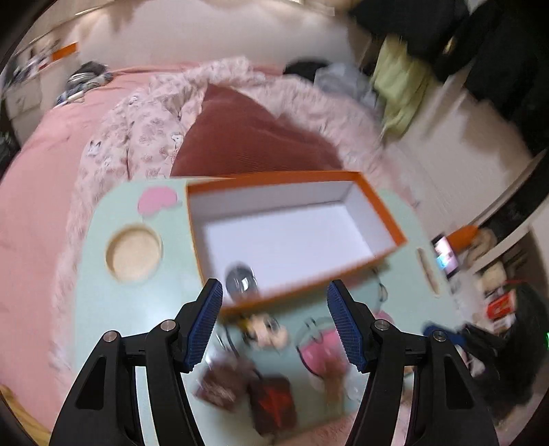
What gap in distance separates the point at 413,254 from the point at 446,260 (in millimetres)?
416

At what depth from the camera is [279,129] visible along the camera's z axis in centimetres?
34.8

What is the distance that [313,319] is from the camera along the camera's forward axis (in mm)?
217

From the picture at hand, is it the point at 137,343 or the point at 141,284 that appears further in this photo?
the point at 141,284

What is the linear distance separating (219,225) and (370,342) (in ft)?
0.716

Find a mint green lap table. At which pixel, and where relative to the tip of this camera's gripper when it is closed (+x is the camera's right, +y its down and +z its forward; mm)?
(136,302), offset (-143, 40, 48)

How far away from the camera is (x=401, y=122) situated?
0.755 m

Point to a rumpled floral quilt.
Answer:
(143, 127)

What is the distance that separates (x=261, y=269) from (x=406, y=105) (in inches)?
38.98

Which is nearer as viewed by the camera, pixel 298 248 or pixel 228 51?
pixel 298 248

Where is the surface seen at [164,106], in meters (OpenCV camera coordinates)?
(-0.329, -0.375, 0.494)

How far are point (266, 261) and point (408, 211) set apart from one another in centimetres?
34.0

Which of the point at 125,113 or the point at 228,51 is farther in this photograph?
the point at 228,51

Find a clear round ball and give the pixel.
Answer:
[240, 279]

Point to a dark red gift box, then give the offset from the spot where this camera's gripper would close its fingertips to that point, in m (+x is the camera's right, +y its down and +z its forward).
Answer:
[274, 401], offset (0.001, 0.111, 0.006)

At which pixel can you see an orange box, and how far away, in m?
(381, 205), 0.257 m

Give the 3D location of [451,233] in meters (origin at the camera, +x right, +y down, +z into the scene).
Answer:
(0.646, 0.012, 0.567)

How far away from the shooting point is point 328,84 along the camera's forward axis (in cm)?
91.1

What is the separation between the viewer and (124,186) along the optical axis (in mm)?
252

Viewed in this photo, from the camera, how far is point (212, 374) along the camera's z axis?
145mm

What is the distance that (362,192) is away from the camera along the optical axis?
0.928ft

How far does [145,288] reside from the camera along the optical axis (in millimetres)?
190
